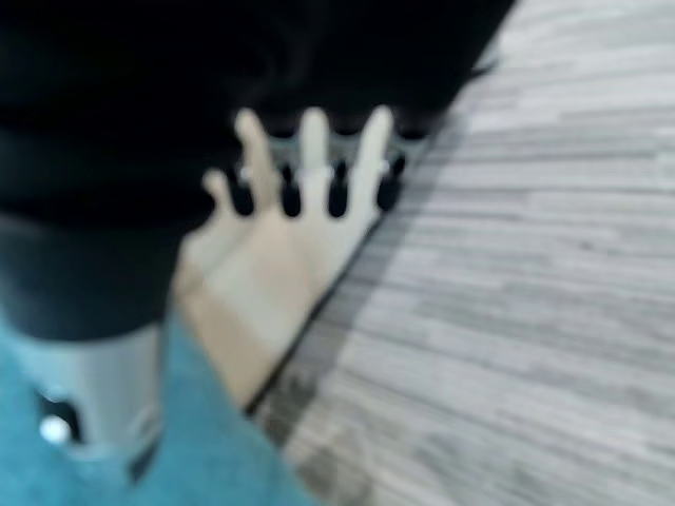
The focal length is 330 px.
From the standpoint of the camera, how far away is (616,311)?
441 mm

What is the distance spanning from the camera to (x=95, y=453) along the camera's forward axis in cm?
8.0

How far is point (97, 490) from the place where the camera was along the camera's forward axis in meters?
0.140

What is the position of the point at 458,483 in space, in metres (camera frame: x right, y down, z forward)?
(0.152, 0.239, 0.373)

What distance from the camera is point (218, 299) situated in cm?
37.0

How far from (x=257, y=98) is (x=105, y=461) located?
9.2 cm

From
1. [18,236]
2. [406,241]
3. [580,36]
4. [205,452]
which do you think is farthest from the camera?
[580,36]

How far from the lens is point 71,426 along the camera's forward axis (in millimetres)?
76

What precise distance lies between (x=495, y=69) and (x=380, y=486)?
1340 millimetres

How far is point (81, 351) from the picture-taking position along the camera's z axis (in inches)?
2.83

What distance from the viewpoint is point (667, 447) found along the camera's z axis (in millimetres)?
331

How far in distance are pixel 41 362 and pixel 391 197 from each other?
0.374 ft

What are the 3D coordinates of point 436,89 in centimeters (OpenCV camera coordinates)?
(2.5, -3.9, 7.2)

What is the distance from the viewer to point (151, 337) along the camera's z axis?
0.080 meters

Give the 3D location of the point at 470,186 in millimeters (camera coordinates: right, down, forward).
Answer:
(325, -181, 727)

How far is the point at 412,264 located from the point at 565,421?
1.035 ft

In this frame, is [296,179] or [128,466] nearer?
[128,466]

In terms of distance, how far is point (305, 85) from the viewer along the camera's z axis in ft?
0.228

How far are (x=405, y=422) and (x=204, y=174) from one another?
44.7 cm

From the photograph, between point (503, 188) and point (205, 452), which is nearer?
point (205, 452)

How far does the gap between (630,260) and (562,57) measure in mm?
932

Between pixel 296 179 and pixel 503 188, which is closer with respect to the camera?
pixel 296 179

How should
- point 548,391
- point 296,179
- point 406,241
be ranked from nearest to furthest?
point 296,179
point 548,391
point 406,241
